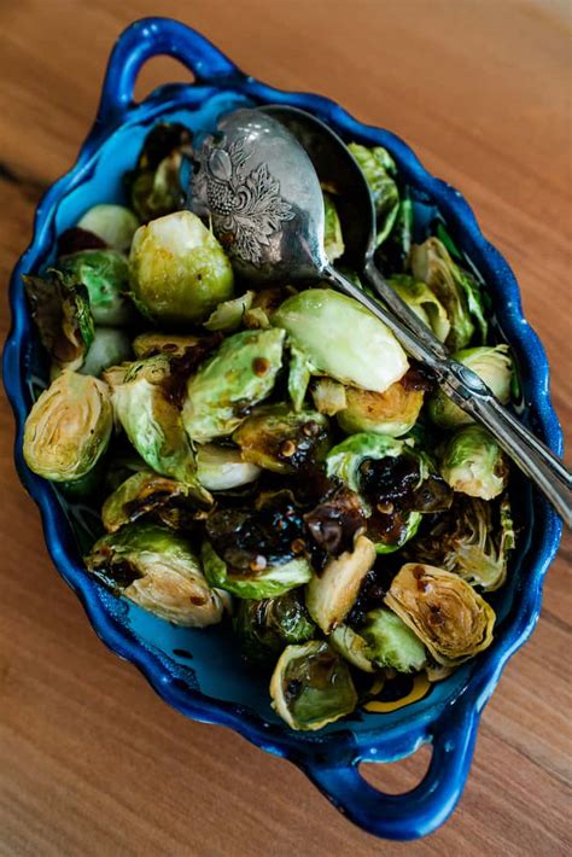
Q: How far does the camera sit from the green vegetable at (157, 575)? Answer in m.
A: Roughly 0.35 m from the viewpoint.
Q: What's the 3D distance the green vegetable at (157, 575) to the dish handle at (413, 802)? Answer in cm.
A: I get 9 cm.
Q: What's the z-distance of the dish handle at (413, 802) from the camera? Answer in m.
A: About 0.32 m.
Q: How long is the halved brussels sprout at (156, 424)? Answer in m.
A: My estimate is 0.04 m.
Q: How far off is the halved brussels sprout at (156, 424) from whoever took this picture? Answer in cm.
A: The depth is 35 cm.
